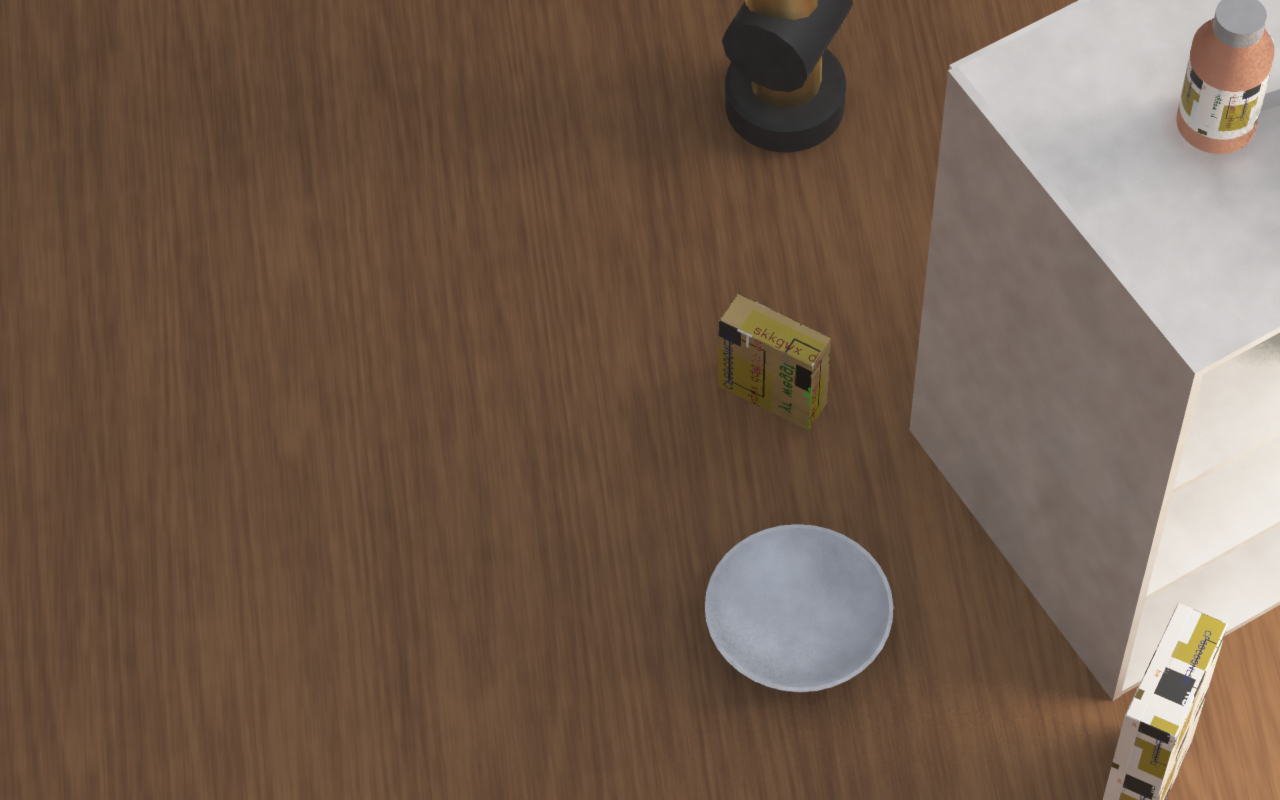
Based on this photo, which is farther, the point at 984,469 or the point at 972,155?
the point at 984,469

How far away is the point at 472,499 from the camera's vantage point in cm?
231.9

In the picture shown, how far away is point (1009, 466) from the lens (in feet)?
7.19

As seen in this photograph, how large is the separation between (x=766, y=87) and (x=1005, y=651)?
0.48 m

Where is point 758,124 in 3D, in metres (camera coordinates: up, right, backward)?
(0.215, 0.092, -2.452)

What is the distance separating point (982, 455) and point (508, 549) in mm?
352

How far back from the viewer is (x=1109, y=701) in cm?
222.4

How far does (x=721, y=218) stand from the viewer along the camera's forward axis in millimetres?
2445

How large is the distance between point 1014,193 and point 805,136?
0.51 meters

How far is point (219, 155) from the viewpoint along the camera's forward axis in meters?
2.48

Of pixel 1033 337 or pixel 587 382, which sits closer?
pixel 1033 337

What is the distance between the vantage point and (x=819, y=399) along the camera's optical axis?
233.0 centimetres

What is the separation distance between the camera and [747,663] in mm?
2228

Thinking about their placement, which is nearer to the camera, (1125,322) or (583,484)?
(1125,322)

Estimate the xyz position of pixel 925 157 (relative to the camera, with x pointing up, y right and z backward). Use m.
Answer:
(0.191, 0.224, -2.472)

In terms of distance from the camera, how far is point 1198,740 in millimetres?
2207

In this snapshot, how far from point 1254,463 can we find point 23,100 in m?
1.02
